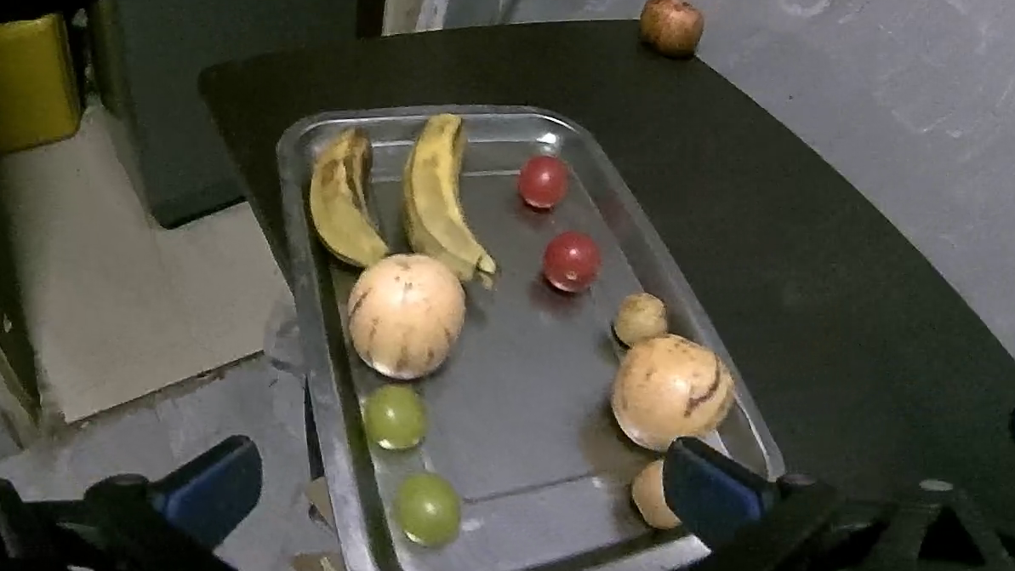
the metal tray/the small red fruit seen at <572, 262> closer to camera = metal tray
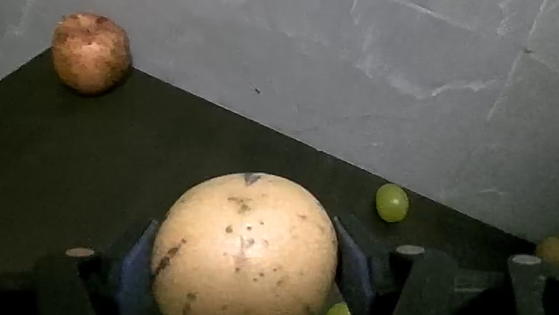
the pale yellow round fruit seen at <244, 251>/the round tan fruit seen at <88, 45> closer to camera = pale yellow round fruit
